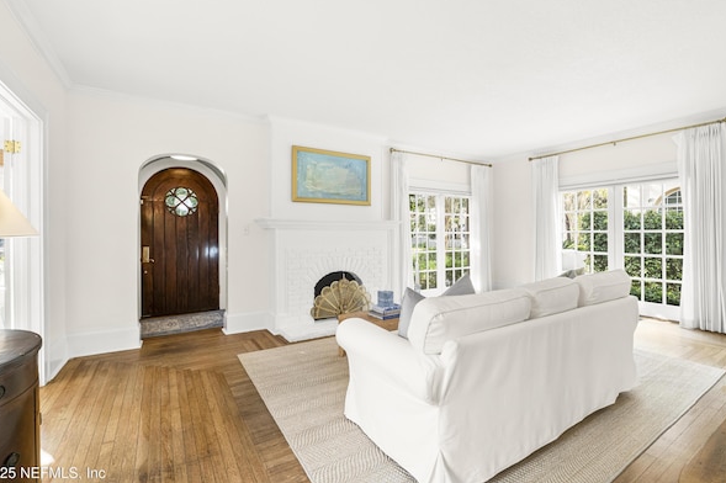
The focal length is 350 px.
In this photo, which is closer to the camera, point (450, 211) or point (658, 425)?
point (658, 425)

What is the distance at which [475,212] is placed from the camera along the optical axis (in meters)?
6.33

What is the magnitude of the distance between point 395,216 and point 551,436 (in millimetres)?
3709

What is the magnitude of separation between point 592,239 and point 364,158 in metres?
3.66

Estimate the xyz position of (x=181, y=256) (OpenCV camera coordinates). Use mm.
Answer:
(-2713, 225, 5277)

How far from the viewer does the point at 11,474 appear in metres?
1.40

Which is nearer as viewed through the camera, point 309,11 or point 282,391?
point 309,11

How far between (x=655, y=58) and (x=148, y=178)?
19.1 feet

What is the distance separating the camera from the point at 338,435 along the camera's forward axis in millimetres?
2109

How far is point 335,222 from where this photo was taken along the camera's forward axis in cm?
458

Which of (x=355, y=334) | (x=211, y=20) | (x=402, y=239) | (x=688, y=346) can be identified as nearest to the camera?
(x=355, y=334)

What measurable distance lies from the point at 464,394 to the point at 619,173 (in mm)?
4831

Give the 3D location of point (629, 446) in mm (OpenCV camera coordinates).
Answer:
(1480, 1139, 1960)

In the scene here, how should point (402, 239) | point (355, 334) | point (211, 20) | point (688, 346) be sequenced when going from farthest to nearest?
1. point (402, 239)
2. point (688, 346)
3. point (211, 20)
4. point (355, 334)

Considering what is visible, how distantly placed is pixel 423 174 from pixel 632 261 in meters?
3.25

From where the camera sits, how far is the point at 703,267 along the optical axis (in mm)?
4097

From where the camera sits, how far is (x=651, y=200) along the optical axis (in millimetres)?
4696

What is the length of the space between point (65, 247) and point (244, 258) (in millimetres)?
1674

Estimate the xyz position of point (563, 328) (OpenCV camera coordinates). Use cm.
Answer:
(113, 49, 197)

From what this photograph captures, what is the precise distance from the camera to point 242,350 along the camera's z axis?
143 inches

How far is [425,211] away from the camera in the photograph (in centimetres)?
596

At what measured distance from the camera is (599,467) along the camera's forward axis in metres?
1.79

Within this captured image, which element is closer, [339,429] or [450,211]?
[339,429]
